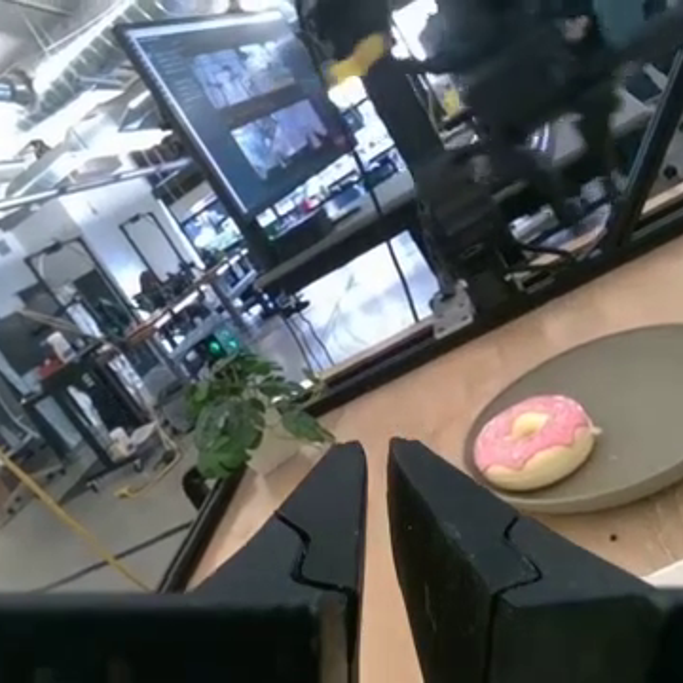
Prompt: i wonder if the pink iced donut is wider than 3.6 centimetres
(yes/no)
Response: Yes.

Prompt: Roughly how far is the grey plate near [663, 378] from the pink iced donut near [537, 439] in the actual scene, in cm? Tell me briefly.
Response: That's roughly 10.3 centimetres.

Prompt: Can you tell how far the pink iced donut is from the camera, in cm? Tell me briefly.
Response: It's 41.2 centimetres away.

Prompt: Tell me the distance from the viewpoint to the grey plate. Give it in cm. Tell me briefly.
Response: 42.7 centimetres from the camera.

